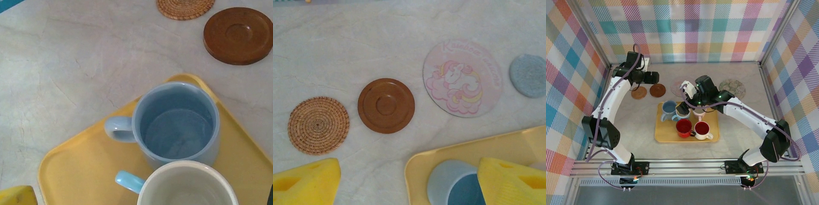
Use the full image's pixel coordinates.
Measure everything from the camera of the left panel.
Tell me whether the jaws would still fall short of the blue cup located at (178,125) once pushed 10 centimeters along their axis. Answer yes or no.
yes
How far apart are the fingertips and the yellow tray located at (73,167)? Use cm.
26.5
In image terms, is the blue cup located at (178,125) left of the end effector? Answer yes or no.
no
